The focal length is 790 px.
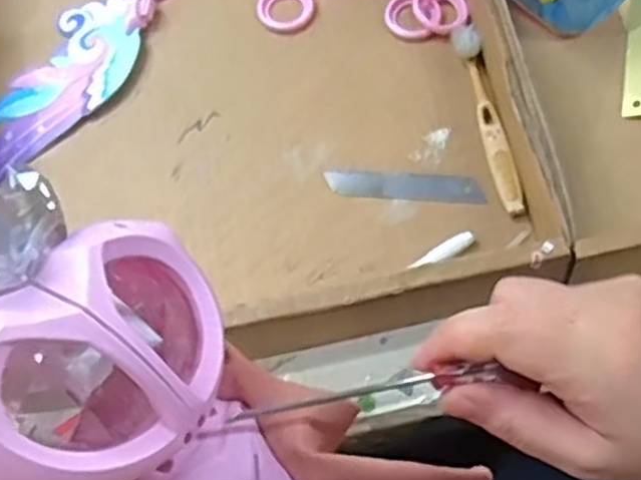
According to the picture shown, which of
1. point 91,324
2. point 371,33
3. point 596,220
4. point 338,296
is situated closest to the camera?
point 91,324

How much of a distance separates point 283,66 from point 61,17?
0.163 metres

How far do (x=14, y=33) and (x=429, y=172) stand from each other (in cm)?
30.6

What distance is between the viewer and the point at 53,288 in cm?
24.7

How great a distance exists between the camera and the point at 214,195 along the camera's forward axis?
52.0 centimetres

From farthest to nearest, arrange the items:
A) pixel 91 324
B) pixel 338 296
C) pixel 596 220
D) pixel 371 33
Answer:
pixel 371 33, pixel 596 220, pixel 338 296, pixel 91 324

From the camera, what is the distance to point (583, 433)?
0.857ft

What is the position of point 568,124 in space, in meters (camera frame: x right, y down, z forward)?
(0.159, -0.073, 0.496)

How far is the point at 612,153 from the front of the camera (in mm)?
483

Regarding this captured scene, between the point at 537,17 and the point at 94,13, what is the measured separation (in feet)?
0.983

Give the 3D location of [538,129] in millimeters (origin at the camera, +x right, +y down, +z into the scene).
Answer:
(123, -62, 439)

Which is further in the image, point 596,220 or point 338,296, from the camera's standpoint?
point 596,220

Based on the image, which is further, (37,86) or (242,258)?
(37,86)

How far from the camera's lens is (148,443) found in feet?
0.823

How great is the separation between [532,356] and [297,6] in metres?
0.377

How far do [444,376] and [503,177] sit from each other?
0.781 ft

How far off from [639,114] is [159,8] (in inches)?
13.03

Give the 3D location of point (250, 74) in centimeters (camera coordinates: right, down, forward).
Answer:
(-4.3, -10.6, 54.5)

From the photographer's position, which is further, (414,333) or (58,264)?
(414,333)

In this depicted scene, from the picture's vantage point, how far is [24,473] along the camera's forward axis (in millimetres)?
239

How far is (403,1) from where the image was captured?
0.550 meters

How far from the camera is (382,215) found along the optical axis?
486 mm

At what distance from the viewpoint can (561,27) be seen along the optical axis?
51.8cm
